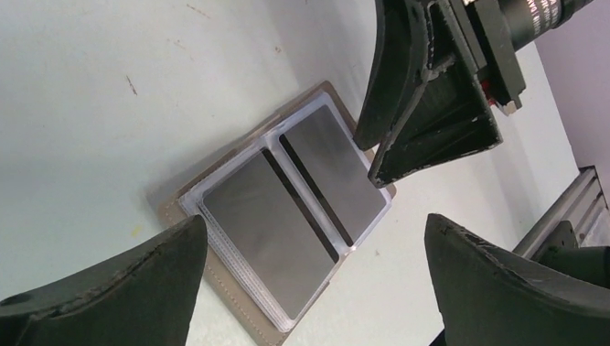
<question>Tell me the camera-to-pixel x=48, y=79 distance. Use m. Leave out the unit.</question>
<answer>0.183</answer>
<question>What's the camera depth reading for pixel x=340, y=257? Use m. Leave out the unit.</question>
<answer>0.252</answer>
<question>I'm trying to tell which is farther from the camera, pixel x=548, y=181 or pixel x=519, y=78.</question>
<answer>pixel x=548, y=181</answer>
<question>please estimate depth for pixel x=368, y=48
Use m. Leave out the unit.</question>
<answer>0.335</answer>
